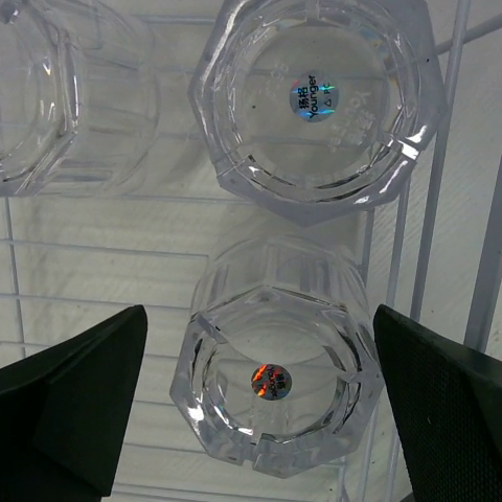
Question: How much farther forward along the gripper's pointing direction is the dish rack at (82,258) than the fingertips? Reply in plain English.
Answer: The approach depth from the fingertips to the dish rack is about 0.073 meters.

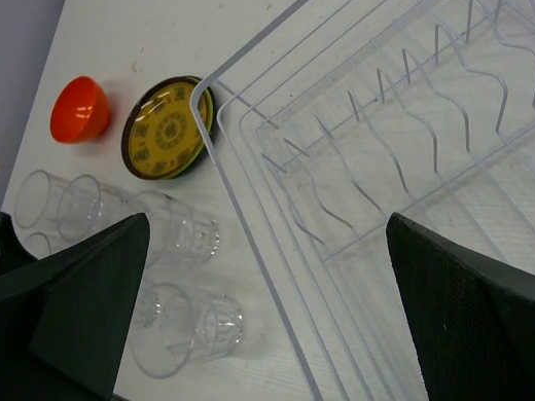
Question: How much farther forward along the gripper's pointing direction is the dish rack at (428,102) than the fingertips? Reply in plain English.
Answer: The approach depth from the fingertips to the dish rack is about 0.214 meters.

